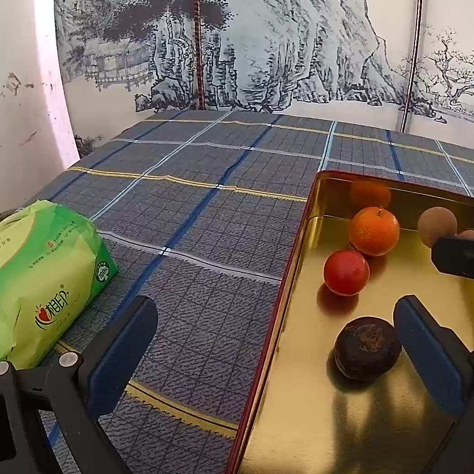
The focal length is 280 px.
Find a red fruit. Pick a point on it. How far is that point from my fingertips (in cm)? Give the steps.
Where the fingertips would meet: at (275, 290), depth ≈ 13.1 cm
Red fruit: at (346, 273), depth ≈ 17.3 cm
Forward = object depth − fingertip depth = 17.3 − 13.1 = 4.2 cm
Right of the fingertips ≈ 4.4 cm
Down from the fingertips ≈ 0.1 cm
Distance = √(forward² + right² + down²) = √(4.2² + 4.4² + 0.1²) = 6.1 cm
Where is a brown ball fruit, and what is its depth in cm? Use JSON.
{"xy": [437, 220], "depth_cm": 13.4}
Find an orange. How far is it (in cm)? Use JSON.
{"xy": [373, 231], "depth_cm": 20.3}
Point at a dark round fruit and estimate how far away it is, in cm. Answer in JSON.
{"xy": [366, 347], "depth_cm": 13.1}
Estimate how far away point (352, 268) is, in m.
0.17
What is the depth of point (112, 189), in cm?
29.5
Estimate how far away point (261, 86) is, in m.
0.60
